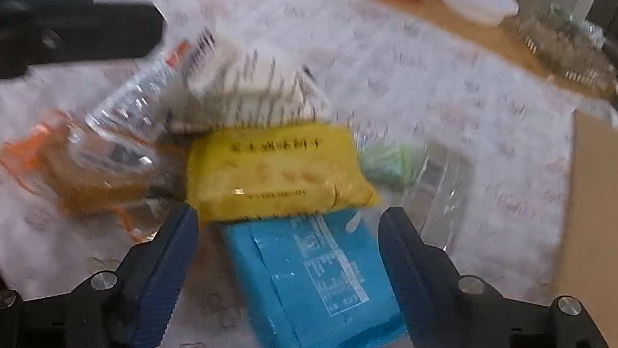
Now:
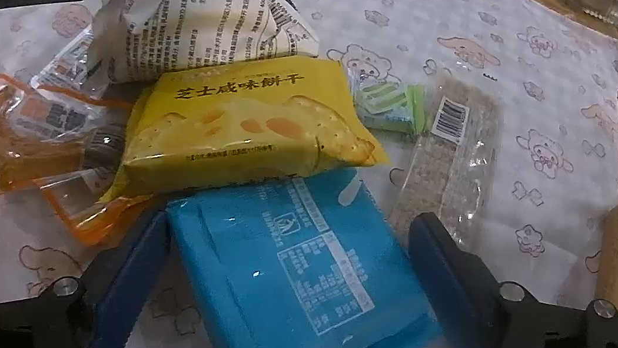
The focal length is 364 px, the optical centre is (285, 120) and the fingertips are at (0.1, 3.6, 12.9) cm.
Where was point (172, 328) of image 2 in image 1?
[217, 323]
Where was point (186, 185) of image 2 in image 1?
[242, 215]
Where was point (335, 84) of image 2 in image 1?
[346, 146]
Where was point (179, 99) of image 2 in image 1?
[233, 152]
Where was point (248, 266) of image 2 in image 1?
[285, 269]
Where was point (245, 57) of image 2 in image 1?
[278, 121]
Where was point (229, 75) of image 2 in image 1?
[268, 135]
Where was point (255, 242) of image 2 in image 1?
[289, 254]
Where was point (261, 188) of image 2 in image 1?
[293, 219]
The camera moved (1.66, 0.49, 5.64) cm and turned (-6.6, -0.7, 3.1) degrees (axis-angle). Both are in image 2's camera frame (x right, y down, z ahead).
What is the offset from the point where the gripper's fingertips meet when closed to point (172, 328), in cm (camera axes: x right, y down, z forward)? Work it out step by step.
Match in image 1: (217, 323)
Lens distortion: too large to triangulate
Depth ≈ 12.2 cm
Right of the camera ≈ -4.5 cm
Down from the camera ≈ 8.3 cm
Offset = (right, down, depth) - fingertips = (-4.5, 8.3, 12.2) - (0.1, 3.6, 12.9) = (-4.6, 4.7, -0.7) cm
Would closing now pinch that exact spot? no
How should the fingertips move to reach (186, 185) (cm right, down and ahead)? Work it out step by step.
Match in image 1: (242, 215)
Lens distortion: small
With the camera's turn undone = (242, 215) rotated by (6.6, 0.7, -3.1) degrees = (251, 173)
Disparity in x = 251 - 186 = 65 px
Pixels from centre = 251 - 285 = -34 px
Depth = (focal length · move right - pixels from centre · move ahead) / disparity = (364 · 1.66 - (-34) · 5.64) / 65 = (604.24 - (-191.76)) / 65 = 796 / 65 = 12.2 cm
Right of the camera = (x - centre x) · depth / focal length = (186 - 285) · 12.2 / 364 = -3.3 cm
Down from the camera = (y - centre y) · depth / focal length = (185 - 120) · 12.2 / 364 = 2.2 cm
Offset = (right, down, depth) - fingertips = (-3.3, 2.2, 12.2) - (0.1, 3.6, 12.9) = (-3.4, -1.4, -0.7) cm
Would closing now pinch that exact spot? maybe
